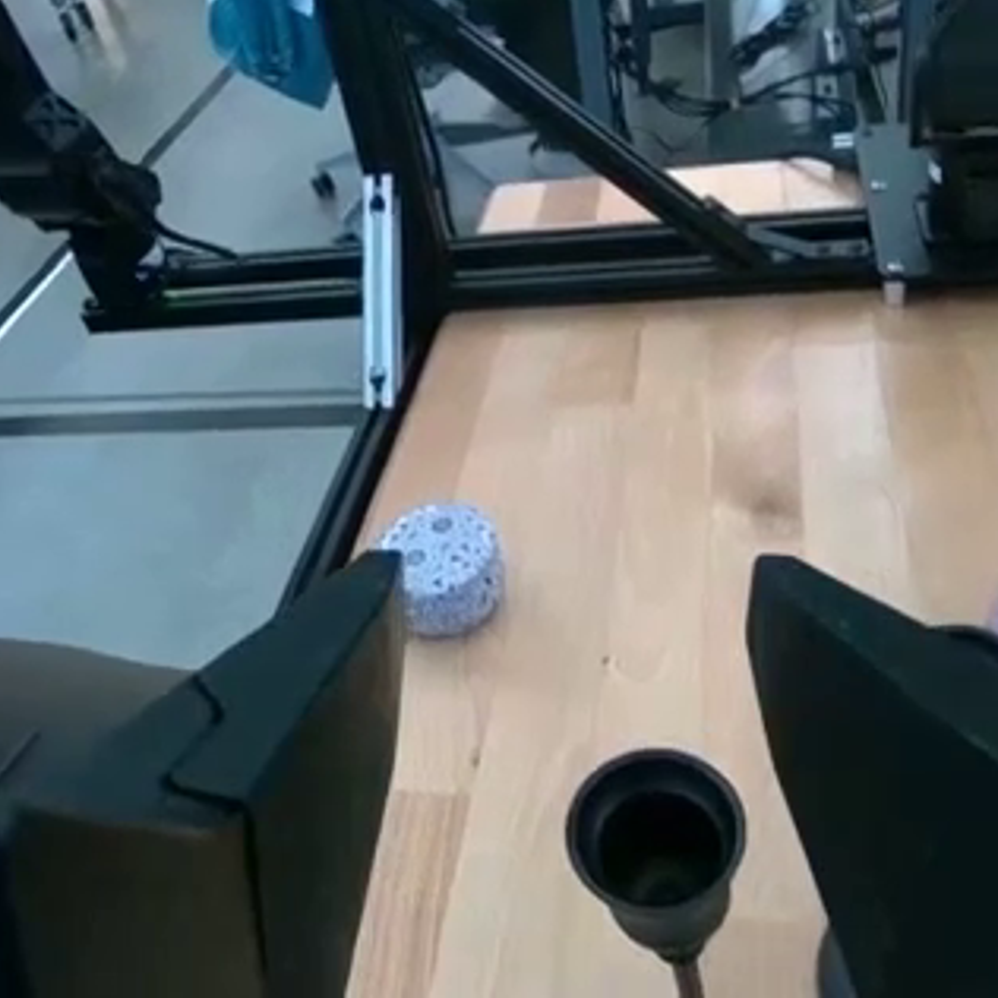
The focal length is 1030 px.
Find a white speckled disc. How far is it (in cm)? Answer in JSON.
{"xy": [443, 535], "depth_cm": 49.1}
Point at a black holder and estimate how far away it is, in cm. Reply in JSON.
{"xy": [655, 822], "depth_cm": 19.4}
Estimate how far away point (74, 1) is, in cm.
453.4
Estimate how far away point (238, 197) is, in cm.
295.4
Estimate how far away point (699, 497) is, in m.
0.536
